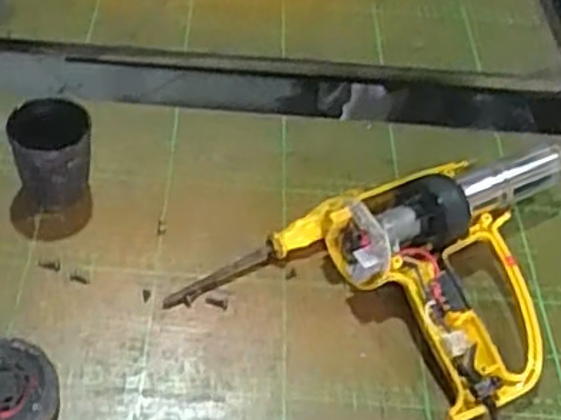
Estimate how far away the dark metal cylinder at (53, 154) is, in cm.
65.6
